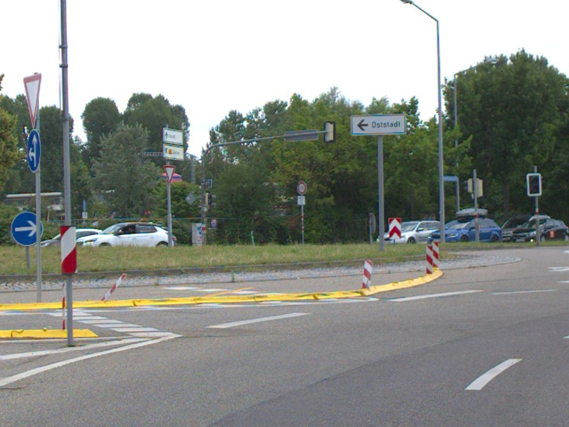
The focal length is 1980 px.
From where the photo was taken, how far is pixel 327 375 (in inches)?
686

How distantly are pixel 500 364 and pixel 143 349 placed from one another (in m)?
3.62

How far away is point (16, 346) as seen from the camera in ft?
67.2

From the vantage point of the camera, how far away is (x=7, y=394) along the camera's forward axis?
15.5 m

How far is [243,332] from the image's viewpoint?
2229 centimetres

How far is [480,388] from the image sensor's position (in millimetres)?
16219

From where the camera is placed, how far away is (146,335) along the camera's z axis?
71.2ft

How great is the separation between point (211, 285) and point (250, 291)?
1.52m

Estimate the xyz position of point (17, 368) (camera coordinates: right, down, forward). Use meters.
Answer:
(-2.39, 1.39, 17.69)

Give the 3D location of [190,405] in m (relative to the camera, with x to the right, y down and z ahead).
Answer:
(-0.71, 1.44, 14.90)

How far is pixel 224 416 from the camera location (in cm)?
1432

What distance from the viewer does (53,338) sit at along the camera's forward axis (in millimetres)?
21208

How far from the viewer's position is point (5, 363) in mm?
18204

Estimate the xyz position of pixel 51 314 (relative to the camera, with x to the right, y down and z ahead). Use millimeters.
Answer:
(-2985, 1281, 25228)
